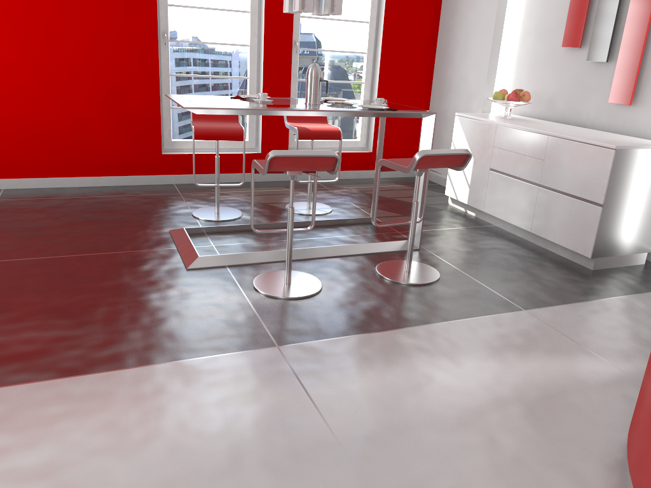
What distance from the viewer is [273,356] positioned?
2.61 metres

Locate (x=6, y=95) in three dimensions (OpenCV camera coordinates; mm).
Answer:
(-2750, -1278, 4853)

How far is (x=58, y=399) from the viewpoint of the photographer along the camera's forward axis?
86.8 inches

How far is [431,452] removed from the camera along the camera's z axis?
204 cm

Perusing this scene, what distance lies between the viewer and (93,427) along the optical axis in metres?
2.06

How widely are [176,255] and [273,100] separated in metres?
1.22

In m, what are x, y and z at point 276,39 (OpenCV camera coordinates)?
(-0.48, -2.02, 5.57)

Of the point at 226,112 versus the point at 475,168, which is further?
the point at 475,168

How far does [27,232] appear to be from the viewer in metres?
4.02

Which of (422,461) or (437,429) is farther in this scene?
(437,429)

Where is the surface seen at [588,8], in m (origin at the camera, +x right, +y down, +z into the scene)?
(2.13, -1.91, 4.56)

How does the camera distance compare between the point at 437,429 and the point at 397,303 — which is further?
the point at 397,303

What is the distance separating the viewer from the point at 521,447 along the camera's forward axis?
2.10 m

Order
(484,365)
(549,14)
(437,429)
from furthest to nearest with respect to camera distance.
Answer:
(549,14) > (484,365) > (437,429)

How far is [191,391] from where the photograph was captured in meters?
2.32

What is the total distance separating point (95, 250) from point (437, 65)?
426 centimetres

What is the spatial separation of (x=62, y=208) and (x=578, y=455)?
13.5 ft

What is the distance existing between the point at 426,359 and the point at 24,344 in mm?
1859

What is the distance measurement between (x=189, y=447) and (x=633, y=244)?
348 centimetres

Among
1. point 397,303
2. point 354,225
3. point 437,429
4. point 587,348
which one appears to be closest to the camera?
point 437,429

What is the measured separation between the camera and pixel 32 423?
206 cm

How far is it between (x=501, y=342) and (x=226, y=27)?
13.5 feet

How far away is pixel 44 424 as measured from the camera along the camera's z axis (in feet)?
6.76
